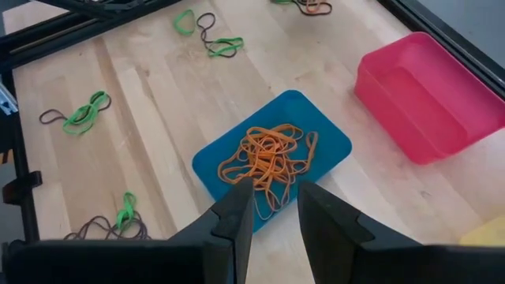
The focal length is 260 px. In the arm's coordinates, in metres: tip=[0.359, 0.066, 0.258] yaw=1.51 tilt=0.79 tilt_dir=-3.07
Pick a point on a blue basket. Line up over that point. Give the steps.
Blue basket: pixel (331, 138)
Spot straight below the gripper: (286, 235)
Offset right in the image: about 0.069 m
Offset up in the image: about 0.127 m
Image right, in the arm's axes = (cos(yaw), sin(yaw)) = (cos(1.51), sin(1.51)) = (0.061, 0.998)
Image up, in the arm's axes = (-sin(yaw), cos(yaw)) = (-0.998, 0.061)
Move = offset right * image right + offset up * image up = 0.069 * (0.061, 0.998) + 0.127 * (-0.998, 0.061) = (-0.123, 0.077) m
Goal = tip + move = (0.359, 0.066) + (-0.123, 0.077) = (0.236, 0.143) m
Length of the move = sqrt((-0.123)^2 + 0.077^2) = 0.145 m
Lined up before moving (within 0.02 m)? 0.145 >= 0.02, so no
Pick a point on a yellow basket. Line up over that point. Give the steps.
Yellow basket: pixel (488, 233)
Spot straight below the gripper: (286, 235)
Offset right in the image: about 0.263 m
Offset up in the image: about 0.002 m
Image right, in the arm's axes = (cos(yaw), sin(yaw)) = (cos(1.51), sin(1.51)) = (0.061, 0.998)
Image up, in the arm's axes = (-sin(yaw), cos(yaw)) = (-0.998, 0.061)
Move = offset right * image right + offset up * image up = 0.263 * (0.061, 0.998) + 0.002 * (-0.998, 0.061) = (0.014, 0.263) m
Goal = tip + move = (0.359, 0.066) + (0.014, 0.263) = (0.373, 0.329) m
Length of the move = sqrt(0.014^2 + 0.263^2) = 0.263 m
Lined up before moving (within 0.02 m)? 0.263 >= 0.02, so no
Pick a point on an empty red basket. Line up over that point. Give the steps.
Empty red basket: pixel (427, 99)
Spot straight below the gripper: (286, 235)
Offset right in the image: about 0.242 m
Offset up in the image: about 0.213 m
Image right, in the arm's axes = (cos(yaw), sin(yaw)) = (cos(1.51), sin(1.51)) = (0.061, 0.998)
Image up, in the arm's axes = (-sin(yaw), cos(yaw)) = (-0.998, 0.061)
Move = offset right * image right + offset up * image up = 0.242 * (0.061, 0.998) + 0.213 * (-0.998, 0.061) = (-0.198, 0.255) m
Goal = tip + move = (0.359, 0.066) + (-0.198, 0.255) = (0.161, 0.321) m
Length of the move = sqrt((-0.198)^2 + 0.255^2) = 0.323 m
Lined up before moving (within 0.02 m)? 0.323 >= 0.02, so no
